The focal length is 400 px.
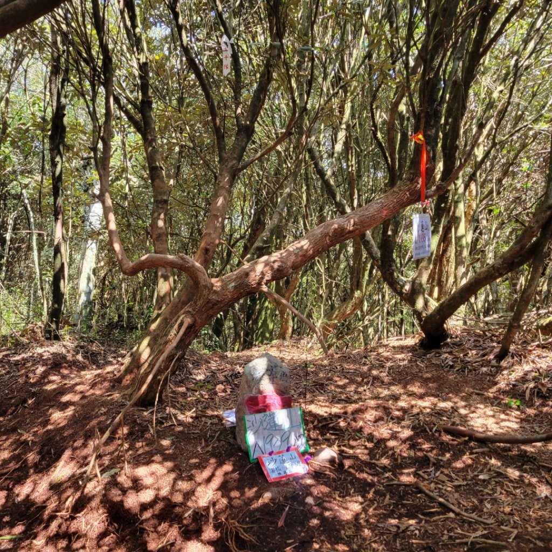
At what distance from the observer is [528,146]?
6.86 metres

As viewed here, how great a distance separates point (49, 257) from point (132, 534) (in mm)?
8547

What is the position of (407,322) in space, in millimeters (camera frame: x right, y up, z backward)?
(3433, -1214, -10445)

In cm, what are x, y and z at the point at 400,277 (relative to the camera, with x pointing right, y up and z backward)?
(137, -2, -442)

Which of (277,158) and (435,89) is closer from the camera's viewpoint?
(435,89)

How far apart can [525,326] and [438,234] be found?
1.36 m

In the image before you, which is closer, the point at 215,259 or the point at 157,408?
the point at 157,408

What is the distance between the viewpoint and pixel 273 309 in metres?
8.11

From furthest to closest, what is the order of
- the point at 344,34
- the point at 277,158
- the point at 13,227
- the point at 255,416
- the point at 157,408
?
1. the point at 13,227
2. the point at 277,158
3. the point at 344,34
4. the point at 157,408
5. the point at 255,416

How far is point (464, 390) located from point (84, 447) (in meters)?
2.90

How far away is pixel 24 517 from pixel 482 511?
2529 millimetres

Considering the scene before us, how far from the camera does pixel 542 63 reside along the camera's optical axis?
6.27 meters

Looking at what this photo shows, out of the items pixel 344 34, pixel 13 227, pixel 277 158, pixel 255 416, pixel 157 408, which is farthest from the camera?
pixel 13 227

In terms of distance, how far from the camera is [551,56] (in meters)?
5.76

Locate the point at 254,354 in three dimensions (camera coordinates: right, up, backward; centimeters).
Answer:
(-27, -99, -502)

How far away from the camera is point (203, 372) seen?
386 centimetres

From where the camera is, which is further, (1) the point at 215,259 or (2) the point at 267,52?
(1) the point at 215,259

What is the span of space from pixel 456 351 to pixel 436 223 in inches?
62.0

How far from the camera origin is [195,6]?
189 inches

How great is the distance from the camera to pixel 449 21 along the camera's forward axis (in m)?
3.11

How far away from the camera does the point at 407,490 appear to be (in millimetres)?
2295

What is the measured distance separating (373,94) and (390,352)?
8.32 ft

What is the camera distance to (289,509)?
2.13 m
